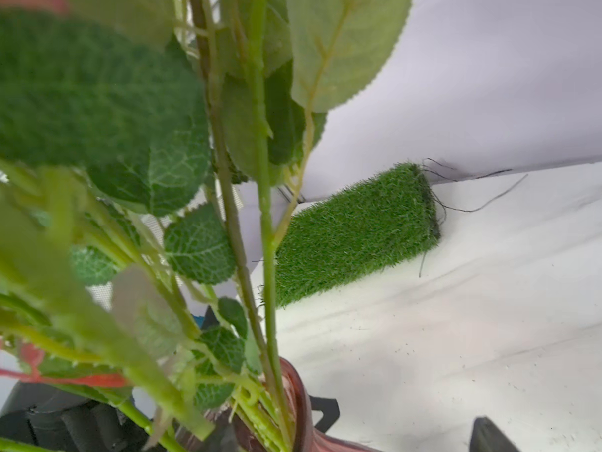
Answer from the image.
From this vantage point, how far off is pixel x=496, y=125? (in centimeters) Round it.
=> 47
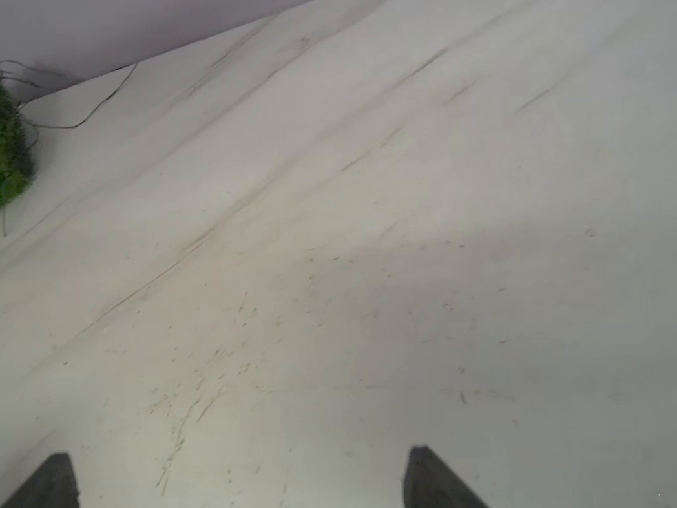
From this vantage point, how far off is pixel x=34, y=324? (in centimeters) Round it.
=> 28
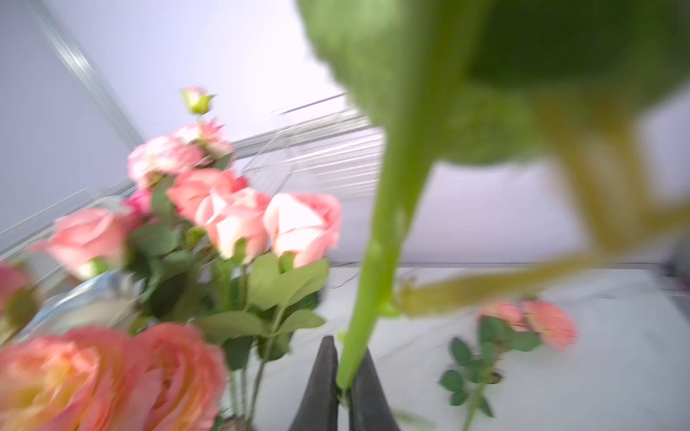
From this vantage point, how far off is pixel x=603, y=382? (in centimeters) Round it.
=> 36
